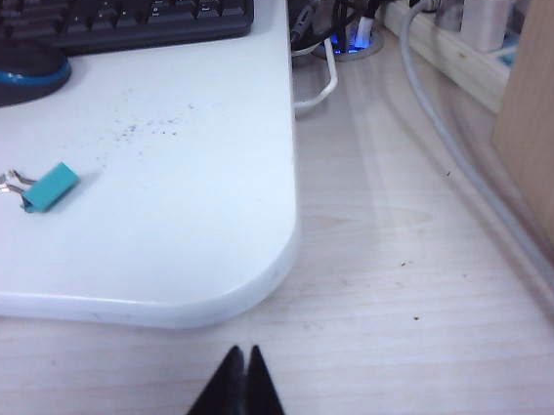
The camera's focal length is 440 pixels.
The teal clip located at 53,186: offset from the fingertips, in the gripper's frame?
left: 111 mm, down: 37 mm and forward: 122 mm
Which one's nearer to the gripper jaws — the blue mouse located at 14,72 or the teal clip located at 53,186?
teal clip
